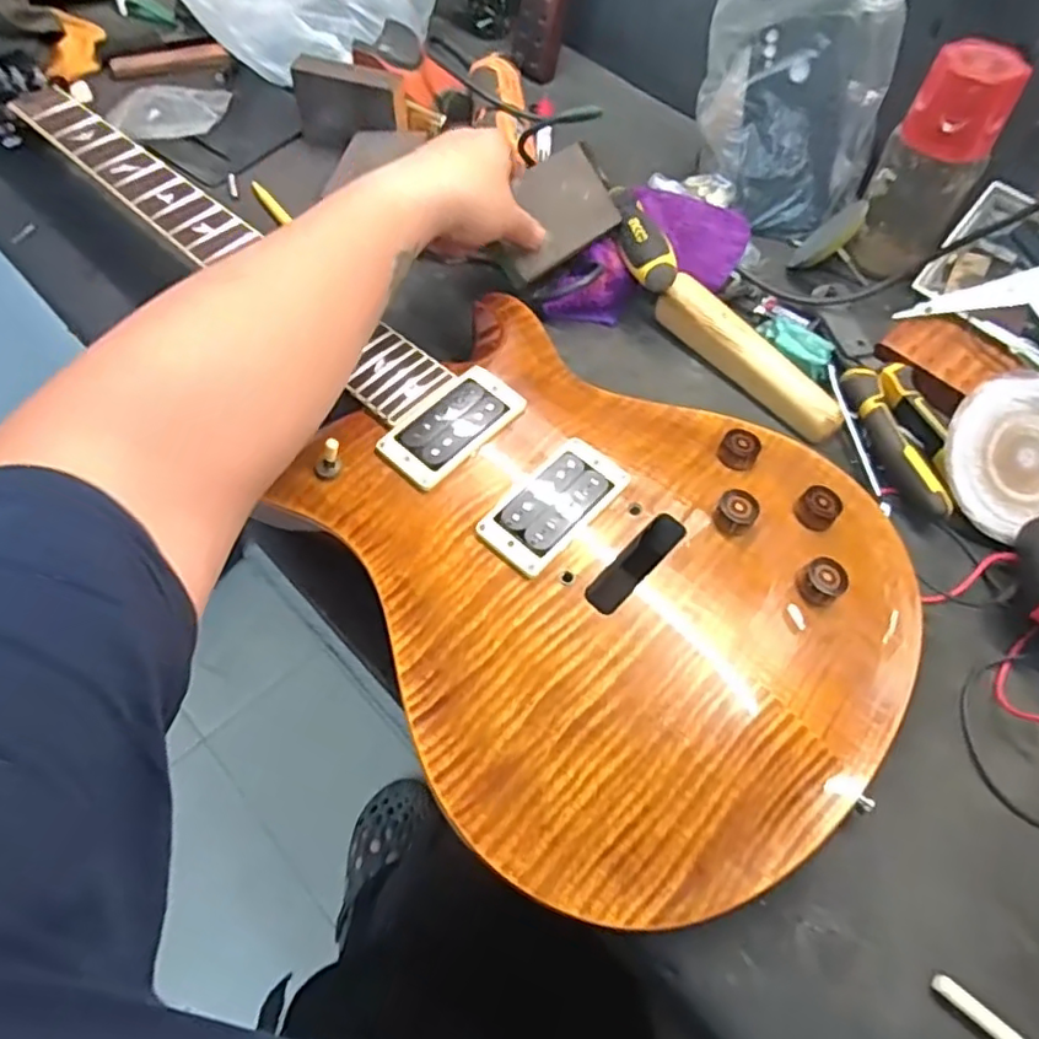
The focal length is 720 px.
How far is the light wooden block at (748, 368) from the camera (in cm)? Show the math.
Edge pixels: (666, 291), (834, 434)
Actual size ≈ 16.7 cm
Size in the image = √((834 − 666)² + (434 − 291)²) = 221 px
Distance = focal length × actual size ÷ size in the image = 720 × 16.7 ÷ 221 = 54.4 cm
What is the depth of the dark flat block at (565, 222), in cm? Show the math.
Edge pixels: (498, 260), (608, 188)
Actual size ≈ 10.2 cm
Size in the image = √((608 − 498)² + (260 − 188)²) = 131 px
Distance = focal length × actual size ÷ size in the image = 720 × 10.2 ÷ 131 = 56.1 cm
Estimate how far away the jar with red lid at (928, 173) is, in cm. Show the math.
Edge pixels: (1000, 43), (866, 276)
Actual size ≈ 21.0 cm
Size in the image = √((1000 − 866)² + (276 − 43)²) = 269 px
Distance = focal length × actual size ÷ size in the image = 720 × 21.0 ÷ 269 = 56.2 cm
